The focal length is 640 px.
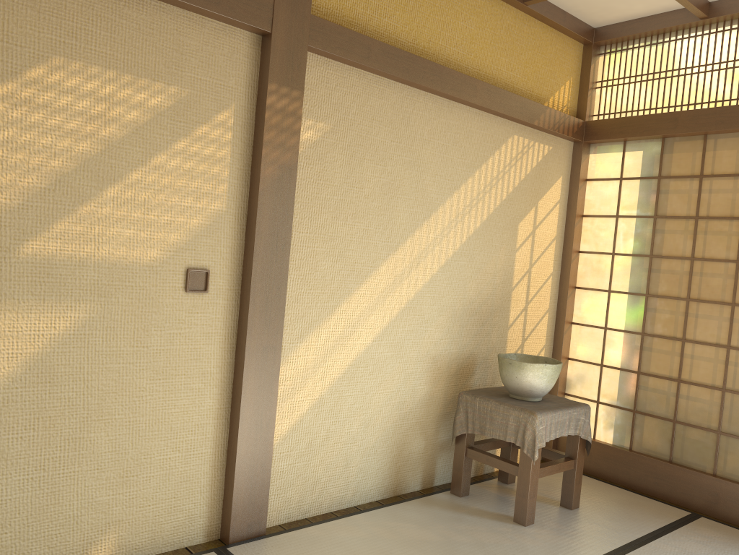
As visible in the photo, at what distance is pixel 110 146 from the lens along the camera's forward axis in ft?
7.90

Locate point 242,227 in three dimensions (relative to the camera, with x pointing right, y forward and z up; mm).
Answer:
(-556, 2808, 217)

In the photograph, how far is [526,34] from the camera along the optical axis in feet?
13.1

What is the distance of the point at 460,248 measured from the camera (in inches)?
148

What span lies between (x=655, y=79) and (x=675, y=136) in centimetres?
42

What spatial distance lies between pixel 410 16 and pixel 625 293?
2.24 m

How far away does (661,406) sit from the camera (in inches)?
157

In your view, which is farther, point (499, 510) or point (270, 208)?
point (499, 510)

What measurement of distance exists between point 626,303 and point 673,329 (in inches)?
13.7

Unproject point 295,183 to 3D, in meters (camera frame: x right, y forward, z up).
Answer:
(-0.33, 2.87, 0.42)

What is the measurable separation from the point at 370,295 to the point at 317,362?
0.46 meters

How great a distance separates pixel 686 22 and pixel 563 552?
10.3 feet

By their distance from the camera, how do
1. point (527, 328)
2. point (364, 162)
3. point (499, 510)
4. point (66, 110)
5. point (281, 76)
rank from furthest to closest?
point (527, 328), point (499, 510), point (364, 162), point (281, 76), point (66, 110)

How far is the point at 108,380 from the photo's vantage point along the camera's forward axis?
2.48 meters

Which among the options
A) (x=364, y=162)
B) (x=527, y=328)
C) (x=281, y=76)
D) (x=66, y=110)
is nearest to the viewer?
(x=66, y=110)

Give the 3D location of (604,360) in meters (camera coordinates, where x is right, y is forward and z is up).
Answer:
(1.57, 4.29, -0.56)

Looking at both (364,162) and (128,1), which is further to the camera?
(364,162)

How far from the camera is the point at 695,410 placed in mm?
3837

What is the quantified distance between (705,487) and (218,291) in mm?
3018

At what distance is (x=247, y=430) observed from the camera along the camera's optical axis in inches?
111

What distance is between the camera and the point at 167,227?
8.48ft

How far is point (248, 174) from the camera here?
110 inches
